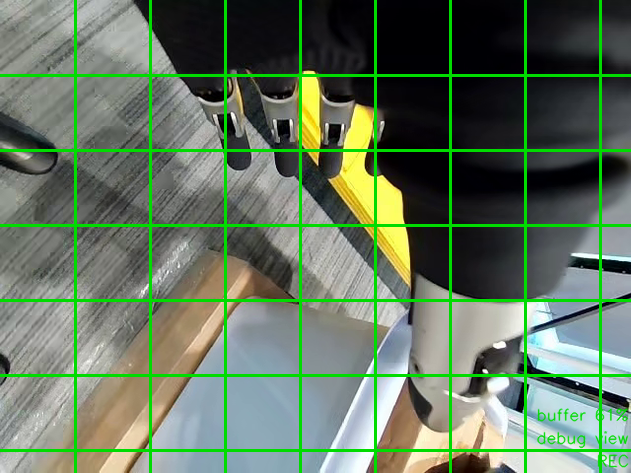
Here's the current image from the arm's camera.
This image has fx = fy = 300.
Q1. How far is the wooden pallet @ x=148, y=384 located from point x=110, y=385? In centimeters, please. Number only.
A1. 6.7

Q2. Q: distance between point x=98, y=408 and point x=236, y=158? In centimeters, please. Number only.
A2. 54.4

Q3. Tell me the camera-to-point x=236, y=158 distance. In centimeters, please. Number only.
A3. 14.7

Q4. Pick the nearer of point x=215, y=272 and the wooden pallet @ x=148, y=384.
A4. wooden pallet @ x=148, y=384

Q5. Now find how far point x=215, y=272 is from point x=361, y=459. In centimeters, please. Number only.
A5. 42.4

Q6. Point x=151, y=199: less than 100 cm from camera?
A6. Yes

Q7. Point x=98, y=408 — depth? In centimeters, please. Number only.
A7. 47.0

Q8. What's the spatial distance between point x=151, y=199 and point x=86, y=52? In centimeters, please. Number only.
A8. 23.2

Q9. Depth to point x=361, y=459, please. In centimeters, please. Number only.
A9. 23.4

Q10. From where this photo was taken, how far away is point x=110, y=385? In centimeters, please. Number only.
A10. 48.1

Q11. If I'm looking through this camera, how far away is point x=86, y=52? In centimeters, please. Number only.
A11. 44.9

